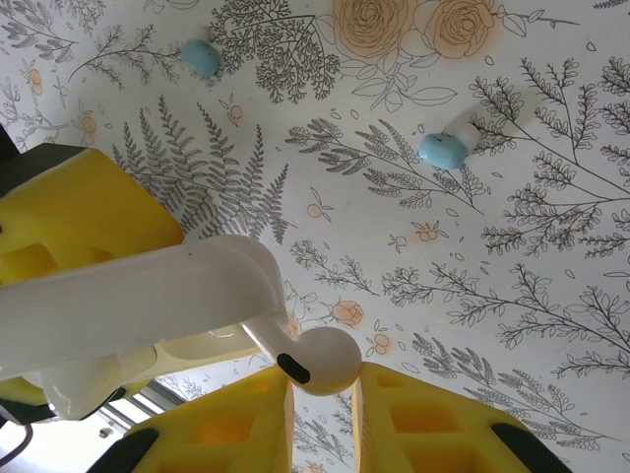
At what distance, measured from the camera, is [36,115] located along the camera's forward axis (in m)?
0.291

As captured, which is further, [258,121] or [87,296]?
[258,121]

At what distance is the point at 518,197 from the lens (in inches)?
7.10

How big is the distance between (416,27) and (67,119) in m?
0.253

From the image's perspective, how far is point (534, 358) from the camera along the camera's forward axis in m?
0.199

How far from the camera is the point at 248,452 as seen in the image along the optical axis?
5.7cm

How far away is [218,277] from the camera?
6.2 cm

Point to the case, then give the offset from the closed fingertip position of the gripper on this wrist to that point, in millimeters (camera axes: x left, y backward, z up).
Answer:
(128, 301), offset (31, 34, 26)

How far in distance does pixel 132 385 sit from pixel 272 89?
0.535ft

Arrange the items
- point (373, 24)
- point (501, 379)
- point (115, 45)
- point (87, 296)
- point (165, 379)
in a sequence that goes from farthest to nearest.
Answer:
point (165, 379)
point (115, 45)
point (501, 379)
point (373, 24)
point (87, 296)

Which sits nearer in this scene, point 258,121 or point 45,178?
point 45,178

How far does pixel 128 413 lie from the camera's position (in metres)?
0.362

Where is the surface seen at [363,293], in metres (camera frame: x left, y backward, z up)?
(-0.027, -0.227, -0.034)

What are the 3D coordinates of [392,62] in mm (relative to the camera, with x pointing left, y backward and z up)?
(-36, -185, 84)

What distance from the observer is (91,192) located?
0.304ft

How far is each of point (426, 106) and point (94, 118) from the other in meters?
0.228

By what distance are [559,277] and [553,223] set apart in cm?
2.7

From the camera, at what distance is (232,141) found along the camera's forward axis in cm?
23.2
